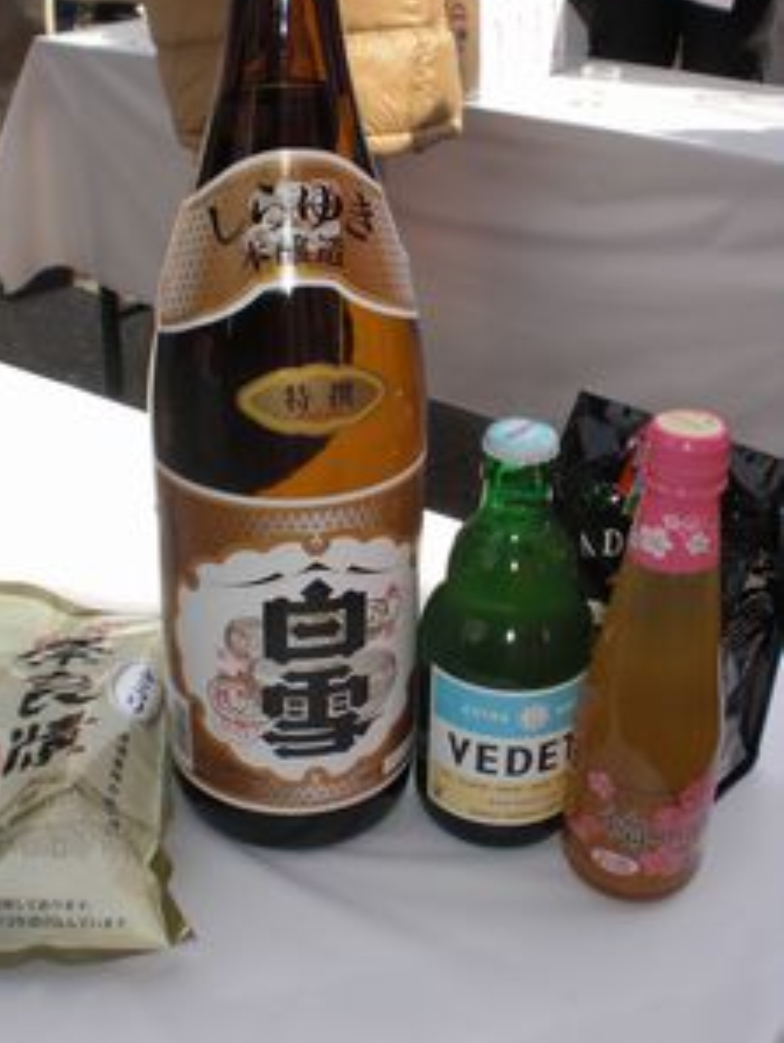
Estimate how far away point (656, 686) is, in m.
0.477
